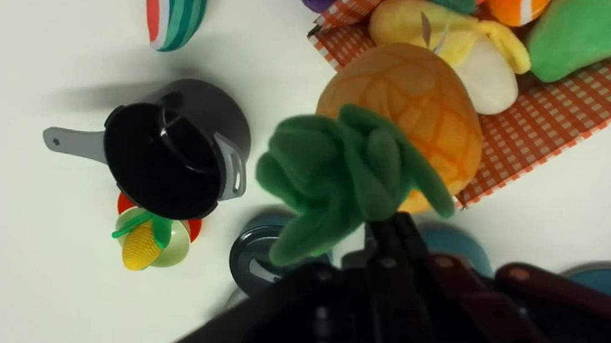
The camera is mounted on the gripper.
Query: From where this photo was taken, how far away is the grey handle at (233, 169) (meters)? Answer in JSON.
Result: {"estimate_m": 0.391}
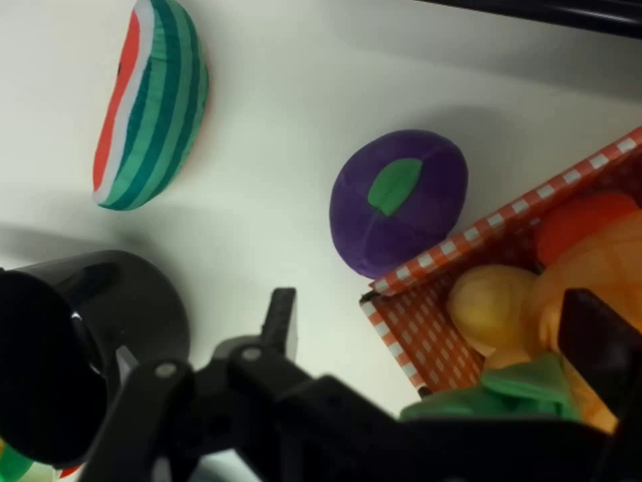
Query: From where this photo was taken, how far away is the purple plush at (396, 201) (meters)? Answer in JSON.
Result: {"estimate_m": 0.235}
